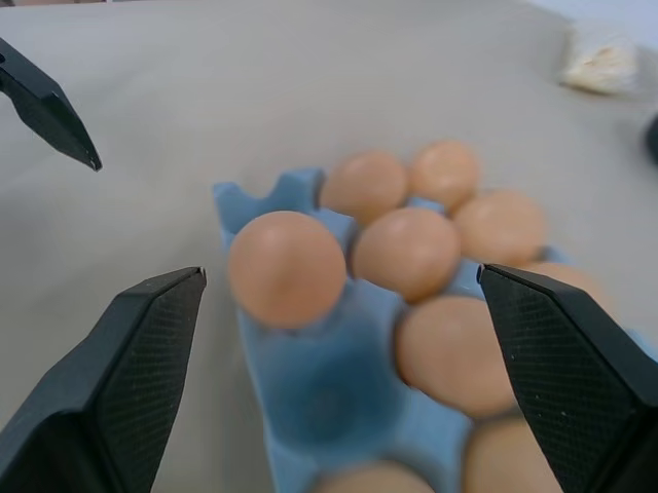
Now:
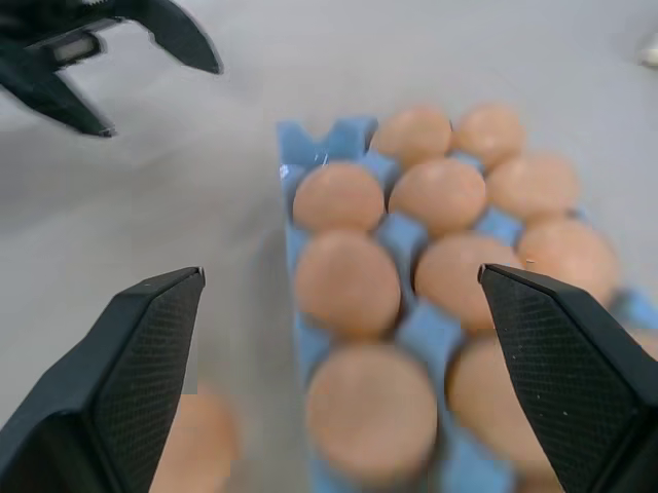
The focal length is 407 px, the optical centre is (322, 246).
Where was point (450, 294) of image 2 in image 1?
[442, 372]
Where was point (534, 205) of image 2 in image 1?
[507, 248]
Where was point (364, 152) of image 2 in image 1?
[315, 208]
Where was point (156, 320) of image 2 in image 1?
on the gripper
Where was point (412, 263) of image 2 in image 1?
[391, 336]
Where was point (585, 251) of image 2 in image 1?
hidden
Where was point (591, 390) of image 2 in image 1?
on the gripper
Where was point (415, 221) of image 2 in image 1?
[385, 284]
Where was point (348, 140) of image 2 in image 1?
[294, 195]
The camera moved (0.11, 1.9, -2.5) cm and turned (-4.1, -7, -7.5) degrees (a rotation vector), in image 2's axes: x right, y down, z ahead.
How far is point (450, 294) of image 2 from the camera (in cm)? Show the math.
Match in image 1: (442, 372)
Lens distortion: small
With the camera's turn undone = (442, 372) rotated by (4.1, 7, 7.5) degrees = (479, 363)
Parallax in y = 363 − 294 = 69 px
Pixels from centre = 363 − 246 = 117 px
Depth = (focal length × move down − pixels from centre × move ahead) ÷ parallax = (407 × 1.9 − 117 × (-2.5)) ÷ 69 = (773.3 − (-292.5)) ÷ 69 = 1065.8 ÷ 69 = 15.4 cm
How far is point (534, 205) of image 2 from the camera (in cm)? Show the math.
Match in image 1: (507, 248)
Lens distortion: small
With the camera's turn undone = (507, 248) rotated by (4.1, 7, 7.5) degrees = (571, 247)
Parallax in y = 247 − 205 = 42 px
Pixels from centre = 247 − 246 = 1 px
Depth = (focal length × move down − pixels from centre × move ahead) ÷ parallax = (407 × 1.9 − 1 × (-2.5)) ÷ 42 = (773.3 − (-2.5)) ÷ 42 = 775.8 ÷ 42 = 18.5 cm
